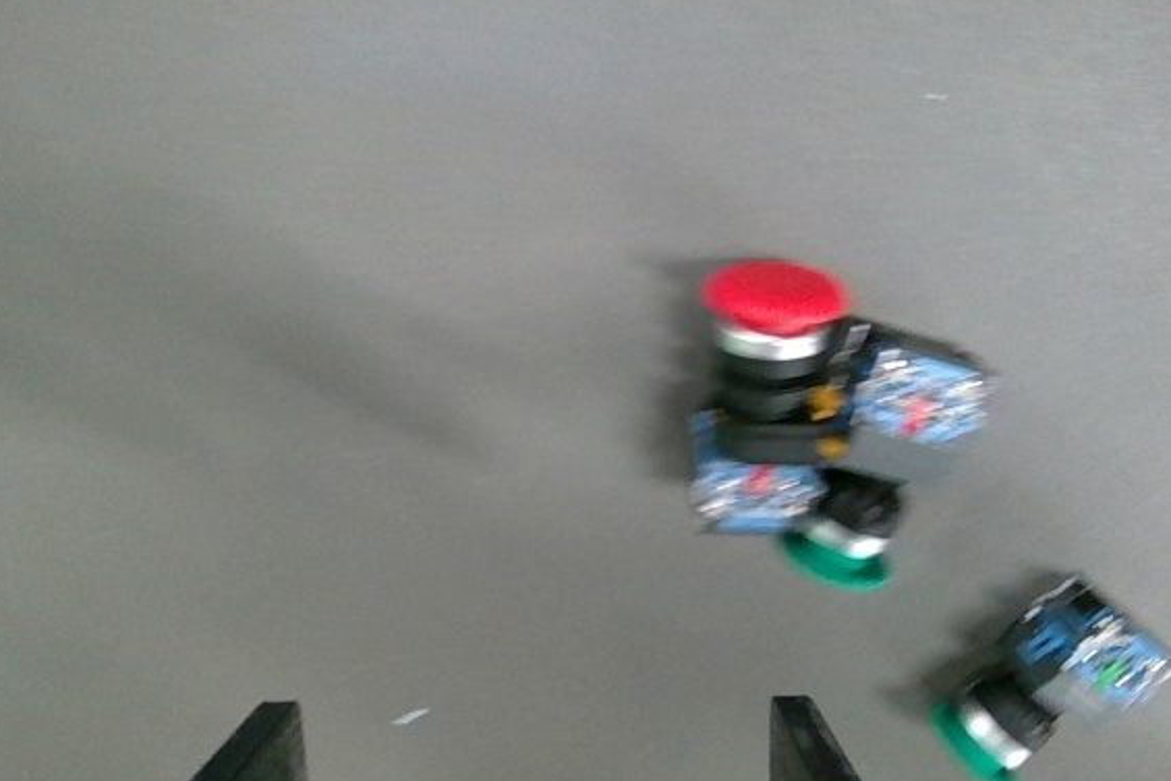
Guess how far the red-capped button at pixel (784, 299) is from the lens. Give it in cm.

21 cm

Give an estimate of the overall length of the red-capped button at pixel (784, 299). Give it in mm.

39 mm

